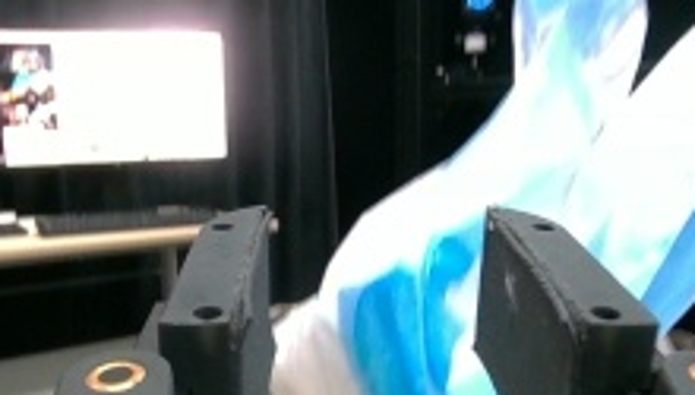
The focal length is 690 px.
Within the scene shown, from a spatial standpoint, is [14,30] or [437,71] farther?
[14,30]

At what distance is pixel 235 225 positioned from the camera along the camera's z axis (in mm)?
103

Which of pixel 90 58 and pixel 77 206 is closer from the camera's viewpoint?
pixel 90 58

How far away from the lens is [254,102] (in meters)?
2.311

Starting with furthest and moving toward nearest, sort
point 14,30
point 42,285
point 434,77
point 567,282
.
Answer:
point 42,285 → point 14,30 → point 434,77 → point 567,282

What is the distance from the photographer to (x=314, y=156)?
246.3cm

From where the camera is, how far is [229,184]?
225.6 cm

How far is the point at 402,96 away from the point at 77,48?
841 millimetres

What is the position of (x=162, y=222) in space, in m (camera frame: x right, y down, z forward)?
(-0.450, 0.062, 1.640)

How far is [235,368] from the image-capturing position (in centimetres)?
7.4

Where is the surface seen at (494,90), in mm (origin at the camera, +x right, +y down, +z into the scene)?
(301, -221, 1445)

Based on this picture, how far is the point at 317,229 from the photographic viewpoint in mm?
2466

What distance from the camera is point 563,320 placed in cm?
7.7

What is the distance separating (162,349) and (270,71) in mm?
2336

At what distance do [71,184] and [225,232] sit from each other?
6.446 feet

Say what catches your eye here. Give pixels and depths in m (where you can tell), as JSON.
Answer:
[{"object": "desk", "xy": [17, 248], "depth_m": 1.372}, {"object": "bag", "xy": [428, 314]}]

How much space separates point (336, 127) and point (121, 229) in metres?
0.547

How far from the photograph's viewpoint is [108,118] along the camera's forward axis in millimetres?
1761
